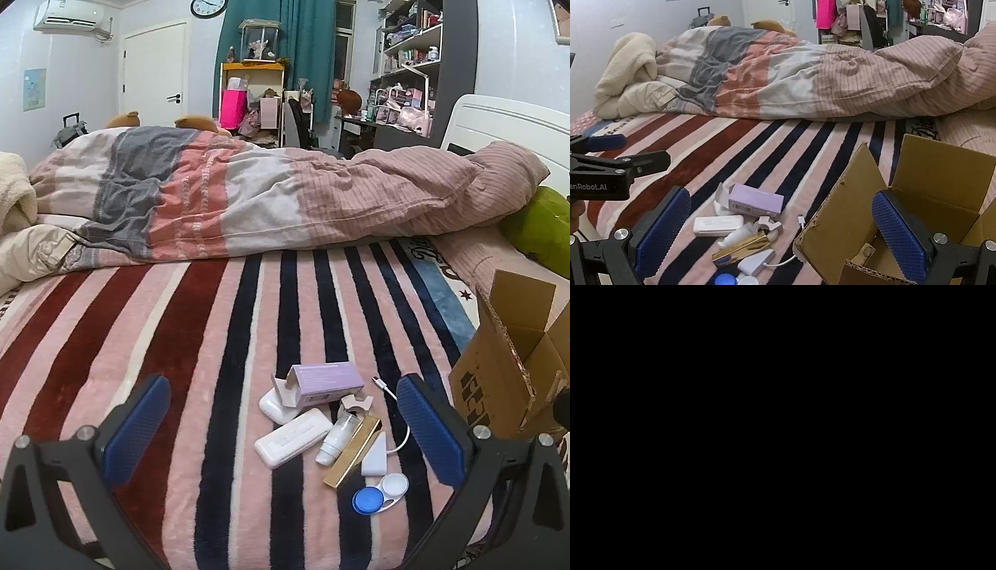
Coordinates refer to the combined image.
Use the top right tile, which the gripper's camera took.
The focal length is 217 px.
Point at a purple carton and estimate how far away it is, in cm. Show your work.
Pixel: (756, 199)
Edge pixels: (728, 195), (781, 210)
Apparent size = √((781 − 728)² + (210 − 195)²) = 55 px
True size ≈ 8.8 cm
Depth = focal length × true size / apparent size = 217 × 8.8 / 55 = 34.7 cm
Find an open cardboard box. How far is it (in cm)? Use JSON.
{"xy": [946, 209], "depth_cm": 19.2}
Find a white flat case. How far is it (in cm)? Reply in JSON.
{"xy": [718, 225], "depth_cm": 30.8}
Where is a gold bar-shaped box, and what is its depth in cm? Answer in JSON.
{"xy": [742, 247], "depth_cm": 26.6}
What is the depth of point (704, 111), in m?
0.685
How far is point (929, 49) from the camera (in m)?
0.407
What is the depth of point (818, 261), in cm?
14.0
